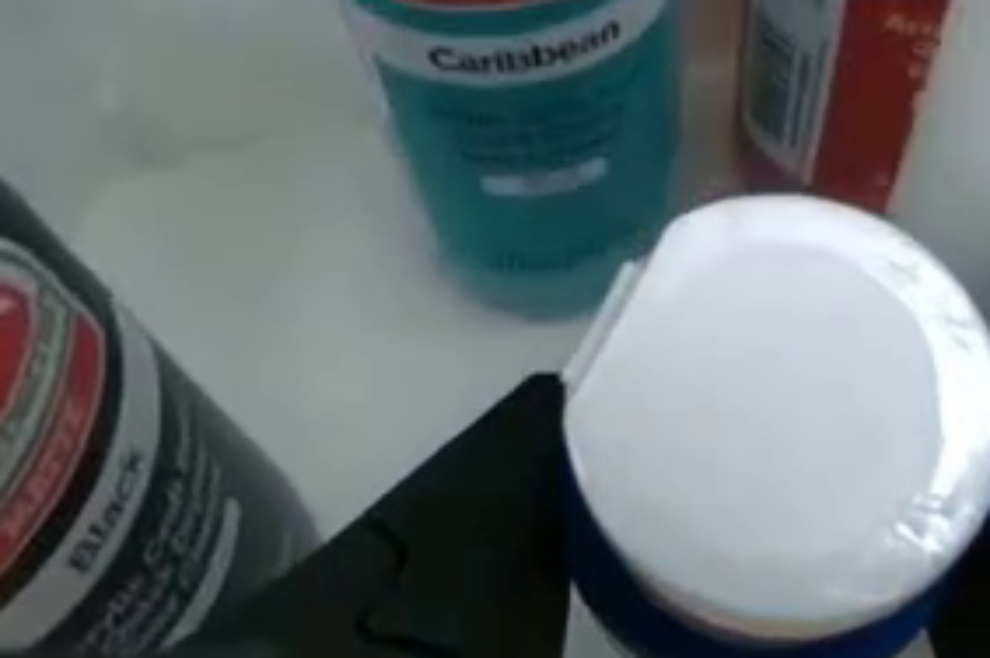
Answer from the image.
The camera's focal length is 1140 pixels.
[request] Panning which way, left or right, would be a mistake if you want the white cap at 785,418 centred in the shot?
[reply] left
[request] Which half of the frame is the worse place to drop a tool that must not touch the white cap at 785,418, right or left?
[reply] right
